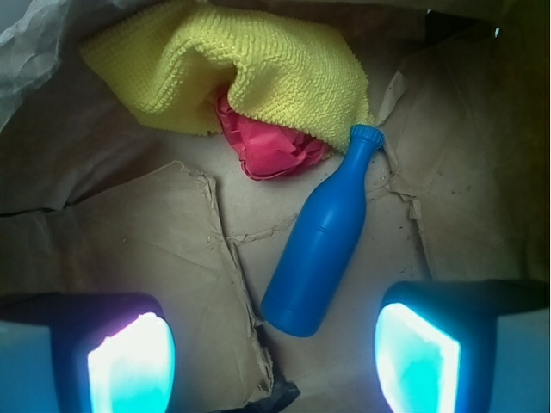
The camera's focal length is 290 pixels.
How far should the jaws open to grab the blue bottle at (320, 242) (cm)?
about 3.4 cm

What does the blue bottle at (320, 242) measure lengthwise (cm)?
about 11.7 cm

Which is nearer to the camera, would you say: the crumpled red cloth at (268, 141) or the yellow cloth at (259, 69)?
the yellow cloth

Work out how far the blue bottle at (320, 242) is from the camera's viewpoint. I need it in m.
about 0.146 m

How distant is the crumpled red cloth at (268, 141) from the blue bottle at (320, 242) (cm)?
about 5.7 cm

